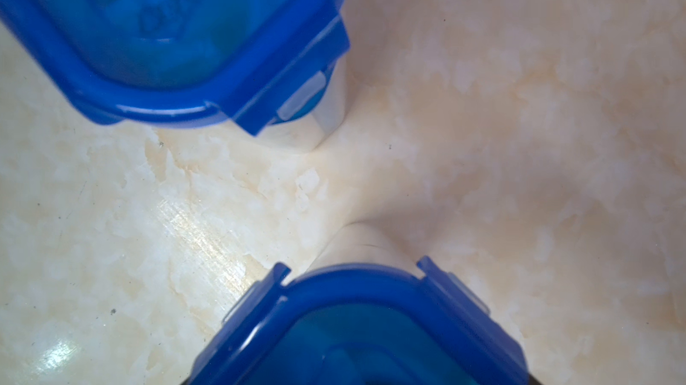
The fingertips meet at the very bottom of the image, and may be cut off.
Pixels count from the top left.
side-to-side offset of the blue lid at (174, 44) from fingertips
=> Left by 4.3 centimeters
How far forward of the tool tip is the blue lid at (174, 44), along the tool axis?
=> About 1.2 centimeters
